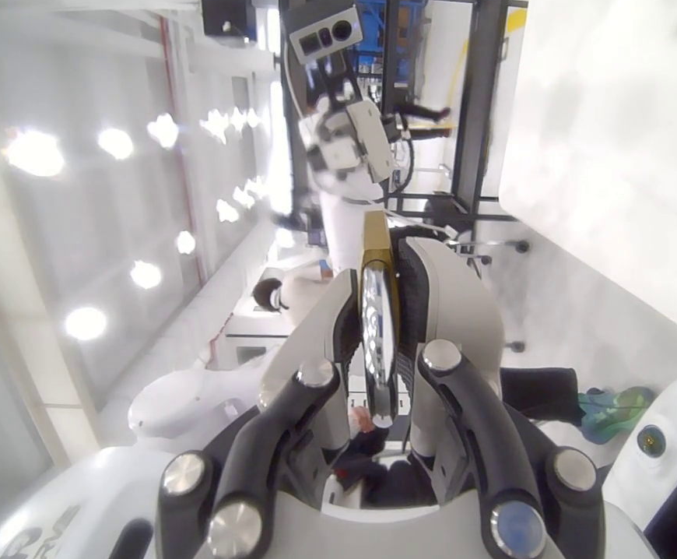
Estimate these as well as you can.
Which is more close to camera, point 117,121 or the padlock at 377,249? The padlock at 377,249.
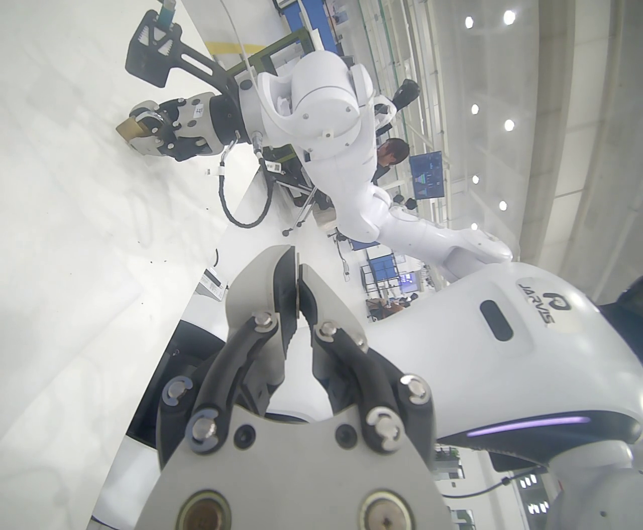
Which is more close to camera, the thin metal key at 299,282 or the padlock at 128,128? The thin metal key.
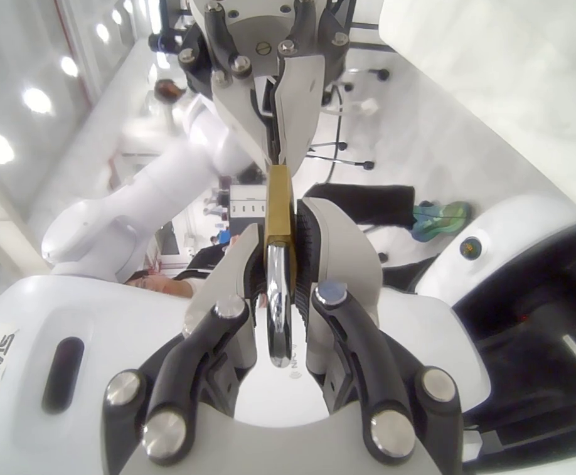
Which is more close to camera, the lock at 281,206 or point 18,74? The lock at 281,206.
